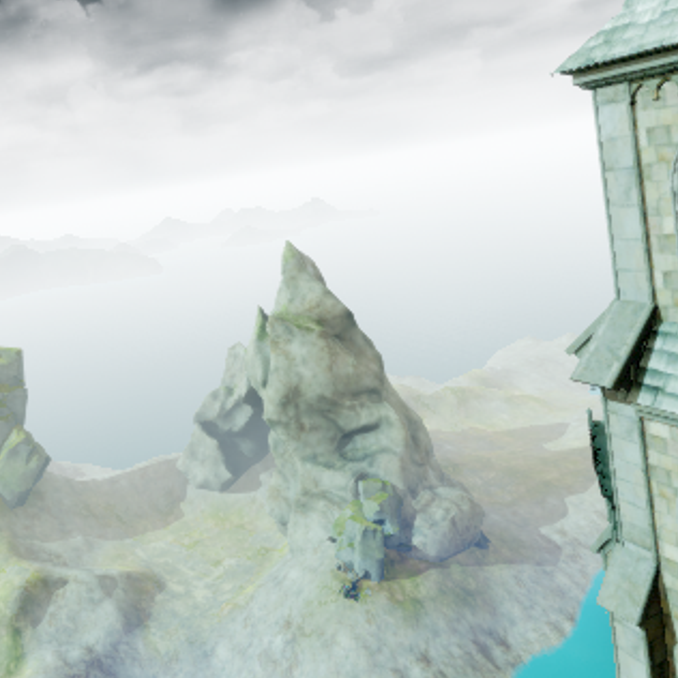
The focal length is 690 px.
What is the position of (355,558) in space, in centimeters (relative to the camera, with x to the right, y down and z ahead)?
(49, 1824, 6334)

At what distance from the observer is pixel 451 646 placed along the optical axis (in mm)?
60893

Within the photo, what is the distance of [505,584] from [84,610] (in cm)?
3745

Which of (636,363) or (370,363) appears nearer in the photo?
(636,363)

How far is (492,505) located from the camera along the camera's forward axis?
3157 inches

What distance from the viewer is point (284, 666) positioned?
59430mm

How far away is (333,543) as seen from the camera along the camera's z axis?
6593 centimetres

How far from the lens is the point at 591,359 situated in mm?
15260

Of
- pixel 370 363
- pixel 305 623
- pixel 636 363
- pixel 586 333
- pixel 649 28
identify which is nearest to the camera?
pixel 649 28

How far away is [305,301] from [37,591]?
122 feet

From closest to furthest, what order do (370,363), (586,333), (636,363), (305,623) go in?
1. (636,363)
2. (586,333)
3. (305,623)
4. (370,363)

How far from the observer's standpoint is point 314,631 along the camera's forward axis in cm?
6025

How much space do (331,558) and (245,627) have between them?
941 centimetres

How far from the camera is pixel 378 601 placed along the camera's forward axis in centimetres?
6160

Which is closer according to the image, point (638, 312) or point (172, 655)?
point (638, 312)

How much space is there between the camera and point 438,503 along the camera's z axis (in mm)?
69546

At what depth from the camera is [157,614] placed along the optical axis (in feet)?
216

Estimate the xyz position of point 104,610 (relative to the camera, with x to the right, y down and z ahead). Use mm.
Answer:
(-21979, 24466, 63831)

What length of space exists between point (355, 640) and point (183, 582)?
20.7 m

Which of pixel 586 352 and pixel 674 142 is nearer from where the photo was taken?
pixel 674 142

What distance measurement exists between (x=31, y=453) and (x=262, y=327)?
100 ft

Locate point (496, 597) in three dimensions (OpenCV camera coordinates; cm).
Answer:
(1237, 2147, 6667)

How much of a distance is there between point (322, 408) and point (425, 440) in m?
11.2
